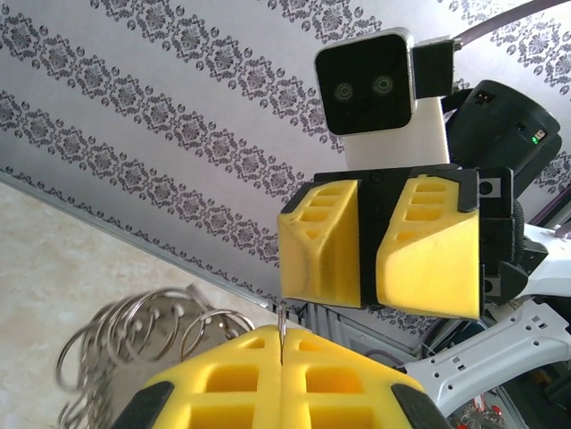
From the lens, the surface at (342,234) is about 13 cm away.
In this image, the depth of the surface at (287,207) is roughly 14 cm.
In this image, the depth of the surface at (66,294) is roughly 47 cm.
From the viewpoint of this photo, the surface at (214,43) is 56 cm away.
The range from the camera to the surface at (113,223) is 70 cm.
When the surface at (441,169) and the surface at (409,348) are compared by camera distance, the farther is the surface at (409,348).
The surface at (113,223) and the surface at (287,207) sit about 65 cm from each other.
